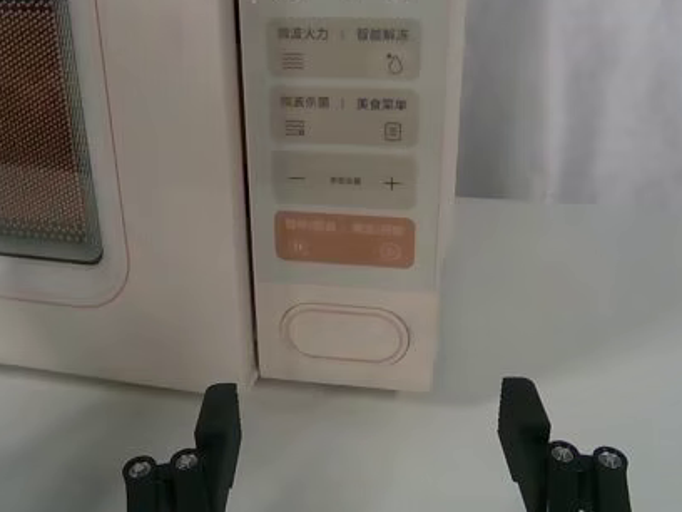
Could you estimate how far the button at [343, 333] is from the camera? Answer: Roughly 29.1 cm.
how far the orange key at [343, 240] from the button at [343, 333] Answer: Roughly 4.6 cm.
